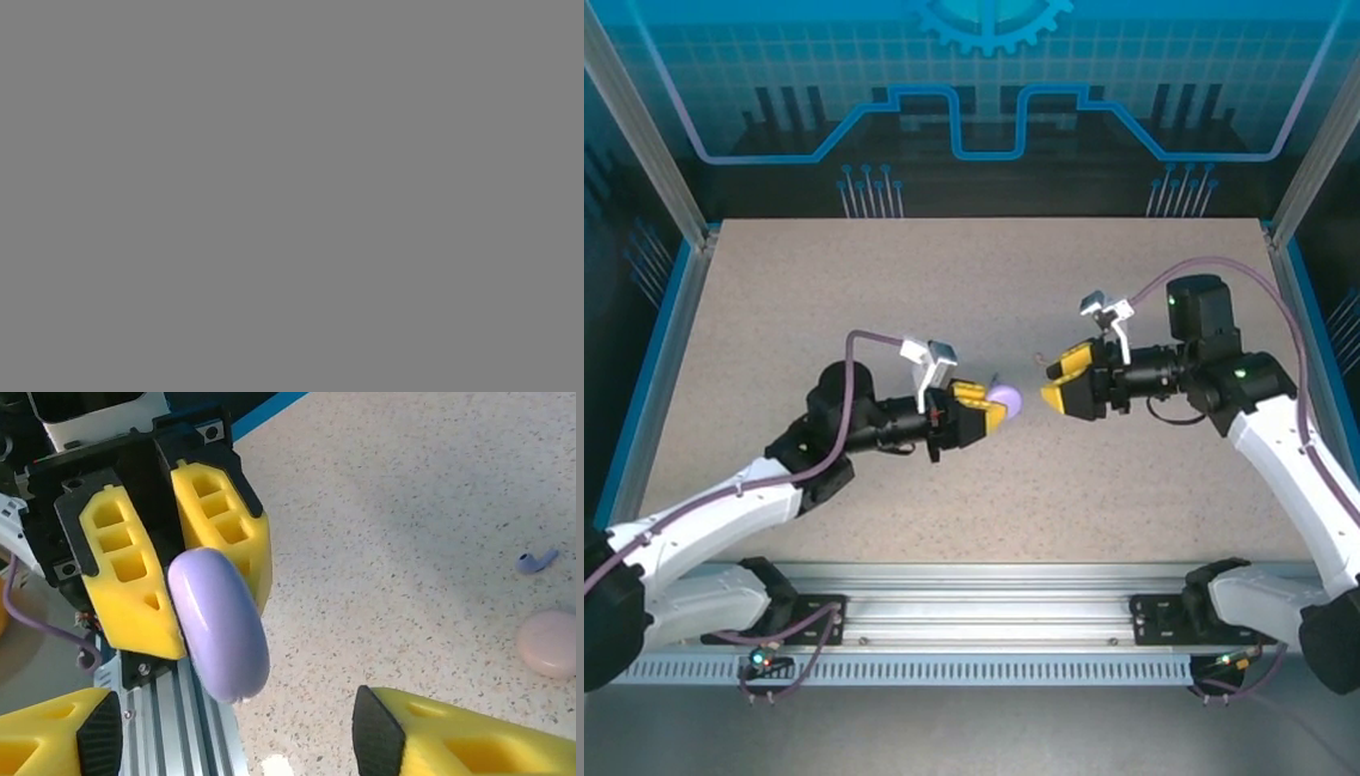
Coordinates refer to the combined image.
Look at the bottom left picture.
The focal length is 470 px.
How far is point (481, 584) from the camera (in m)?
0.388
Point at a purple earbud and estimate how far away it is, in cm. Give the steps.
Position in the image: (537, 561)
Edges: (517, 565), (553, 560)
Size in pixels = √((553 − 517)² + (565 − 560)²) = 36 px
Real size ≈ 2.9 cm
Depth = focal length × real size ÷ size in pixels = 470 × 2.9 ÷ 36 = 37.9 cm
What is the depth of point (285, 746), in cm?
39.3
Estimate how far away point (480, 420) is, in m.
0.502
